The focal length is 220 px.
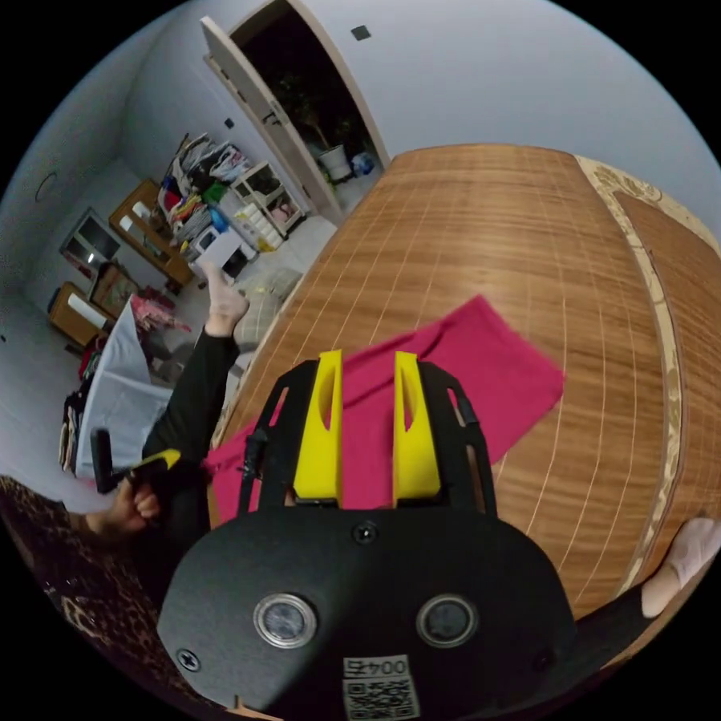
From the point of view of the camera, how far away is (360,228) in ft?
2.213

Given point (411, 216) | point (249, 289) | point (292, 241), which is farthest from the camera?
point (292, 241)

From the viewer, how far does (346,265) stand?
1.985ft

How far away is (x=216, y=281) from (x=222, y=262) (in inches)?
83.23

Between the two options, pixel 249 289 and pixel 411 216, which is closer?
pixel 411 216

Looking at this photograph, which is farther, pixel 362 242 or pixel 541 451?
pixel 362 242

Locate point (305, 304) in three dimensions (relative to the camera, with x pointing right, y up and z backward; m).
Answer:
(-0.153, 0.156, -0.599)

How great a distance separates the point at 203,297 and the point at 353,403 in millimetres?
3767

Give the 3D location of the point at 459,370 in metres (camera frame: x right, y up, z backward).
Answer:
(0.168, -0.015, -0.354)

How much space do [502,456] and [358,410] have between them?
250mm

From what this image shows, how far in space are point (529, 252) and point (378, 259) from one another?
1.257ft

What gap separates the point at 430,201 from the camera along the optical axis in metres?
0.618

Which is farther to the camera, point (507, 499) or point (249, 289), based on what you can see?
point (249, 289)

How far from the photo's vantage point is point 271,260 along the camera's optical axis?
2494mm

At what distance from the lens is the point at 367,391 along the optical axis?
398mm

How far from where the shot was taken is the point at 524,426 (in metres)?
0.276

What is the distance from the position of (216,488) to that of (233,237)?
2908 millimetres

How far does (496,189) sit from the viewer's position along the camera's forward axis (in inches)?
21.13

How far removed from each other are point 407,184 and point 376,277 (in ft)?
1.858

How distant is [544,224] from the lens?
0.406 metres

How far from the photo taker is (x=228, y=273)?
2.548 m

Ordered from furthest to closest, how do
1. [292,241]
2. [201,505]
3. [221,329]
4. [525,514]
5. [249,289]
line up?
1. [292,241]
2. [249,289]
3. [221,329]
4. [201,505]
5. [525,514]

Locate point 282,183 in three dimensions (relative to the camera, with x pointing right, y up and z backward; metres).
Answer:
(-0.973, 2.183, -2.164)
